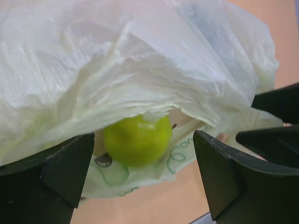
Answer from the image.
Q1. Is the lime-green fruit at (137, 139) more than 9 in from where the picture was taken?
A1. no

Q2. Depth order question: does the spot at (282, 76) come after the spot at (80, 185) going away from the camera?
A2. yes

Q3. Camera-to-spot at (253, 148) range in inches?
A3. 7.0 in

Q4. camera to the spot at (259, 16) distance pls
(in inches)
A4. 16.0 in

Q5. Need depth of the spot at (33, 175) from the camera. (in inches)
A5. 2.9 in

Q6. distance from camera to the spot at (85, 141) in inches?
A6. 5.3 in

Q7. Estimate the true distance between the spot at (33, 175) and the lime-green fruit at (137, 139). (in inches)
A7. 4.3 in

